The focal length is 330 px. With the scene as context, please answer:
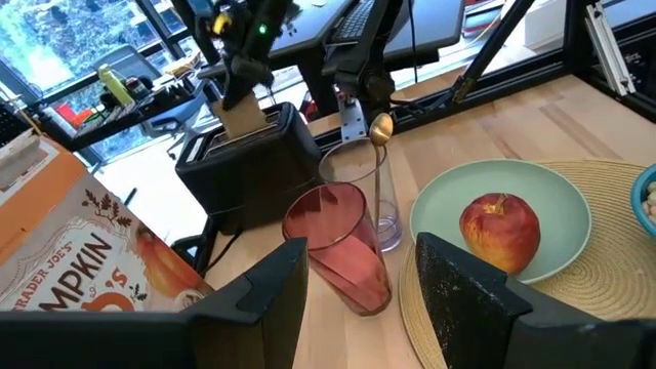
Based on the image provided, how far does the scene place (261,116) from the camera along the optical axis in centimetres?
53.6

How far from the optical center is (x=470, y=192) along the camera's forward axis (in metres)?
0.458

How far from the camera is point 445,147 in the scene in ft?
1.880

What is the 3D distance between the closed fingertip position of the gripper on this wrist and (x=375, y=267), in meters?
0.249

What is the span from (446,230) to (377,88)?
0.902 feet

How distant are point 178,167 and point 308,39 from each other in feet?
1.669

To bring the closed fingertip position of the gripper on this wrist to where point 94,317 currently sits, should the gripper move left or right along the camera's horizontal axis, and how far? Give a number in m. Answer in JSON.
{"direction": "left", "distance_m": 0.036}

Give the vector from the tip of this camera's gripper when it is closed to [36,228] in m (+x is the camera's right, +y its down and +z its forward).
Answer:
(-0.209, 0.008, 0.112)

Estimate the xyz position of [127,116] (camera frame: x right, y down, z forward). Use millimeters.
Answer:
(-1139, -402, 1843)

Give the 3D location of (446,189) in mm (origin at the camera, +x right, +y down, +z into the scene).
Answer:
(164, 1, 470)

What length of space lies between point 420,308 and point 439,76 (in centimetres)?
53.5

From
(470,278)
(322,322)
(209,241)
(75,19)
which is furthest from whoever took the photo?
(75,19)

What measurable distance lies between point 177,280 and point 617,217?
1.576ft

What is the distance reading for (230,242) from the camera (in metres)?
0.599

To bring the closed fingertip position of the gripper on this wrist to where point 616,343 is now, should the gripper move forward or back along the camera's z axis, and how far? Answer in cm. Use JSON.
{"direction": "back", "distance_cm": 7.0}

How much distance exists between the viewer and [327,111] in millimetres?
966

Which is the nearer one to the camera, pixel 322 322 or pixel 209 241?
pixel 322 322

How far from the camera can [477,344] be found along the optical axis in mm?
70

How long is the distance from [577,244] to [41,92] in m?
3.975

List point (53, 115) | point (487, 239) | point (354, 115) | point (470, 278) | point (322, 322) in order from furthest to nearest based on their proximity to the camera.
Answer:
point (53, 115), point (354, 115), point (322, 322), point (487, 239), point (470, 278)

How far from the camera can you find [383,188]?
1.321 ft

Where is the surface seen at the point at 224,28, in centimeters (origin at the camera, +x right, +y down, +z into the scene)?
(-14.2, -21.5, 44.3)

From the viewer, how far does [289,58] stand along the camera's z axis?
0.902 m

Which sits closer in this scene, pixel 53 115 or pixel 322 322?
pixel 322 322

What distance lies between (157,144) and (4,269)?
119.96 inches

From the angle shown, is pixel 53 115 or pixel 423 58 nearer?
pixel 423 58

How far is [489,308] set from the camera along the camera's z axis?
0.065m
